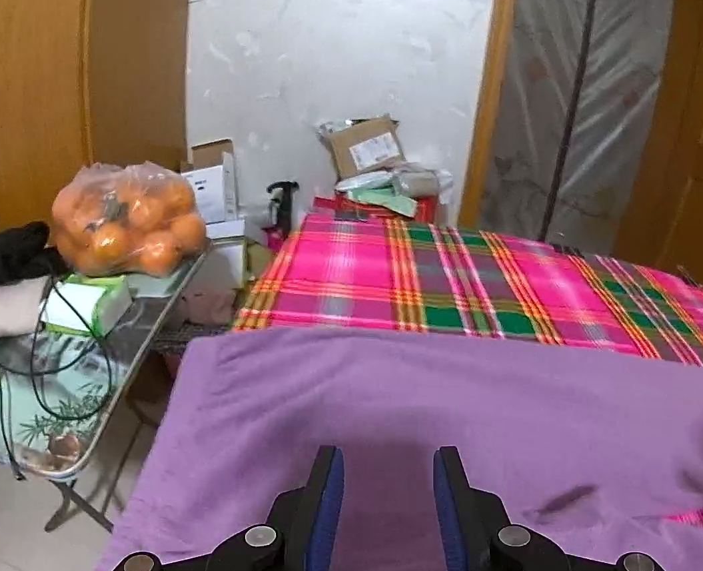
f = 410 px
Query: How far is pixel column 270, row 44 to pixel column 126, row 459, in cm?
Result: I get 129.9 cm.
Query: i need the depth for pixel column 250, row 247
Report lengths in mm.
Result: Roughly 1299 mm from the viewpoint.
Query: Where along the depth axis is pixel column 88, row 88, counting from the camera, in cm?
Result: The camera is 69.8 cm from pixel column 88, row 88.
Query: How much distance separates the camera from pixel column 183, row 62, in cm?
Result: The depth is 113.4 cm.
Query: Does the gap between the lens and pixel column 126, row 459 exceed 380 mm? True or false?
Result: True
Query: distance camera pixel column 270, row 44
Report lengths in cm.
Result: About 113.7 cm.
